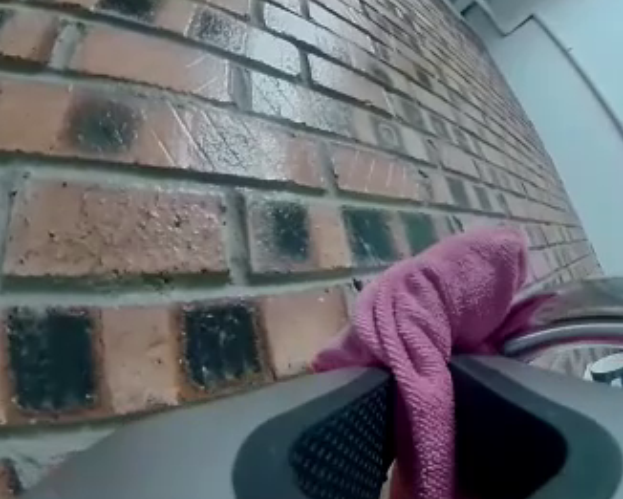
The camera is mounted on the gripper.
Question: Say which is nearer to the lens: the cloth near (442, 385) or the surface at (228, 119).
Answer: The cloth near (442, 385)

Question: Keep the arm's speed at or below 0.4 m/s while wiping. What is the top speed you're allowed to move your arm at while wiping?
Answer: 0.4 m/s

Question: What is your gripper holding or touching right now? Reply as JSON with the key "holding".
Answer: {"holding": "pink cloth"}

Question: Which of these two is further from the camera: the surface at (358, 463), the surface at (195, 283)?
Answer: The surface at (195, 283)

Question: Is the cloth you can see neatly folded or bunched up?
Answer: bunched up

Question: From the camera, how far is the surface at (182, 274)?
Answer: 6.1 inches

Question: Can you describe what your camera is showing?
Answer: A pink cloth is held between the gripper's fingers in front of a shiny brick wall, with a pale surface at the upper right and a rounded metallic object at the right edge.

